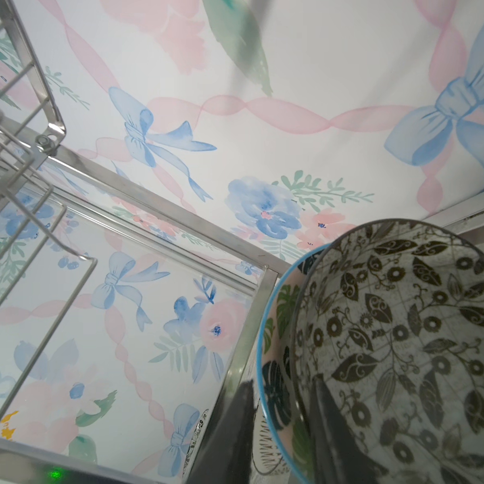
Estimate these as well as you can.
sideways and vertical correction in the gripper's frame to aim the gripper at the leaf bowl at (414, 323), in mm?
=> 79 mm to the right, 24 mm down
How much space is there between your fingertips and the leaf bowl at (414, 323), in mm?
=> 102 mm
